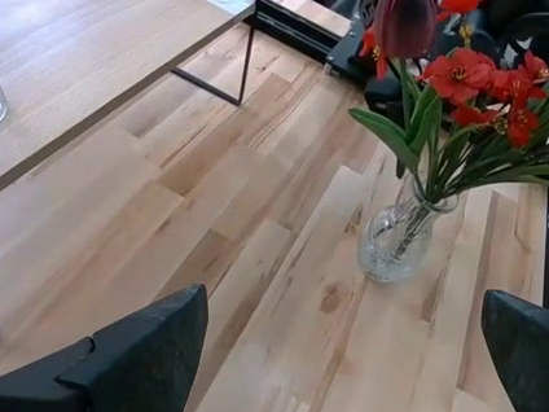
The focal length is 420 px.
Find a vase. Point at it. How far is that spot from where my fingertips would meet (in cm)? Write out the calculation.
Where the fingertips would meet: at (352, 310), depth: about 11.0 cm
Vase: at (395, 239), depth: about 44.2 cm
Ahead = object depth - fingertip depth = 44.2 - 11.0 = 33.2 cm
Right of the fingertips: about 7.6 cm
Down from the fingertips: about -1.7 cm
Straight-line distance = sqrt(ahead^2 + right^2 + down^2) = sqrt(33.2^2 + 7.6^2 + (-1.7)^2) = 34.1 cm
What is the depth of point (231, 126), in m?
0.566
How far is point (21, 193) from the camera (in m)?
0.422
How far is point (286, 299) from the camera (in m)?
0.440
